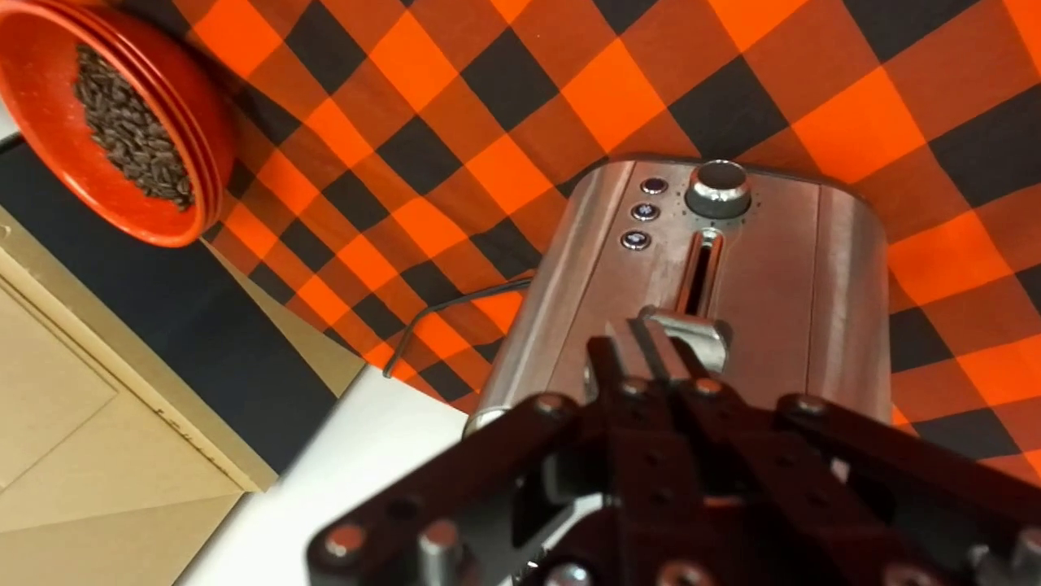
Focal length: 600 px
### What's the knob's width, in centimeters?
2.6 cm.

### From the camera's point of view, is the knob or the lever farther away?
The knob.

